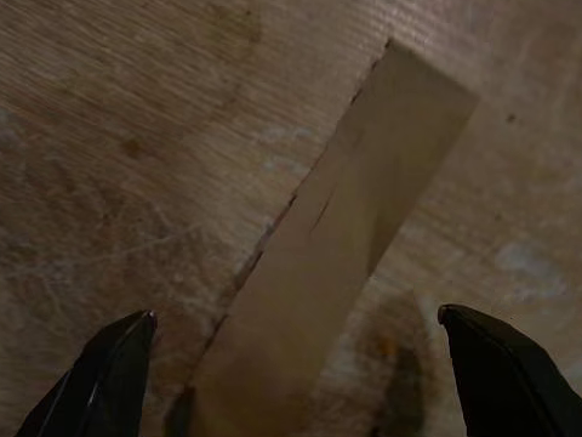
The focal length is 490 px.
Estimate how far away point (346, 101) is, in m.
0.13
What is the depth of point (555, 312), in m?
0.12
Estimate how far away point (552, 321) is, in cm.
11.9
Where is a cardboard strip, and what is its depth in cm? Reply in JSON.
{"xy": [260, 369], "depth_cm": 11.0}
